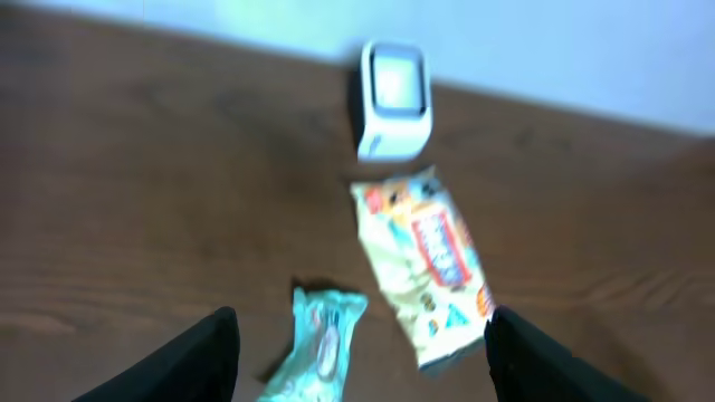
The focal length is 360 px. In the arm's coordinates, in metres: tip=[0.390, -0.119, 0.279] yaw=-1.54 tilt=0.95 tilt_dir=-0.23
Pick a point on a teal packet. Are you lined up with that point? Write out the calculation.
Teal packet: at (321, 343)
Where the gripper would land if lowered vertically: (253, 361)
Error right in the picture ≈ 0.054 m
Error up in the picture ≈ 0.015 m
Picture right, in the arm's axes = (cos(yaw), sin(yaw)) = (cos(-1.54), sin(-1.54)) = (0.031, -1.000)
Picture up, in the arm's axes = (-sin(yaw), cos(yaw)) = (1.000, 0.031)
Move = error right × picture right + error up × picture up = 0.054 × (0.031, -1.000) + 0.015 × (1.000, 0.031) = (0.017, -0.054) m
New position = tip + move = (0.390, -0.119) + (0.017, -0.054) = (0.407, -0.173) m
Distance to move = √(0.017² + (-0.054)²) = 0.057 m
Lined up (within 0.02 m)? 0.057 ≥ 0.02, so no
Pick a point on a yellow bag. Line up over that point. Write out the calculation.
Yellow bag: at (430, 268)
Where the gripper would land if lowered vertically: (253, 361)
Error right in the picture ≈ 0.175 m
Error up in the picture ≈ 0.098 m
Picture right, in the arm's axes = (cos(yaw), sin(yaw)) = (cos(-1.54), sin(-1.54)) = (0.031, -1.000)
Picture up, in the arm's axes = (-sin(yaw), cos(yaw)) = (1.000, 0.031)
Move = error right × picture right + error up × picture up = 0.175 × (0.031, -1.000) + 0.098 × (1.000, 0.031) = (0.103, -0.172) m
New position = tip + move = (0.390, -0.119) + (0.103, -0.172) = (0.493, -0.291) m
Distance to move = √(0.103² + (-0.172)²) = 0.200 m
Lined up before the move (within 0.02 m)? 0.200 ≥ 0.02, so no
